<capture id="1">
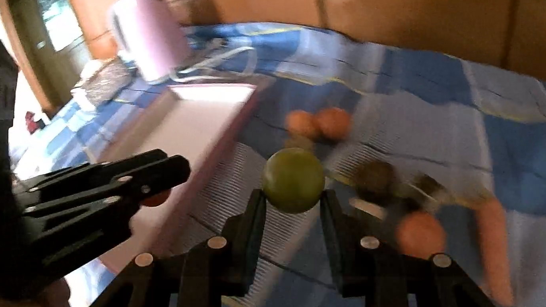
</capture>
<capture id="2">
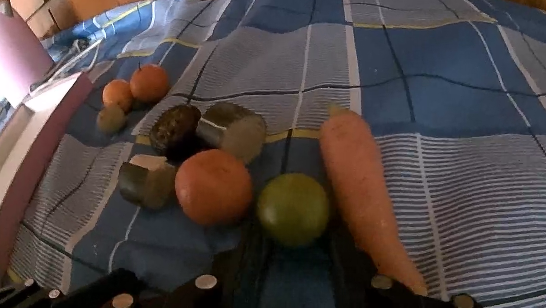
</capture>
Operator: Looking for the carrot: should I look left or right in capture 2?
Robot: Right
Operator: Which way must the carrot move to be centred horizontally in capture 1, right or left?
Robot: Left
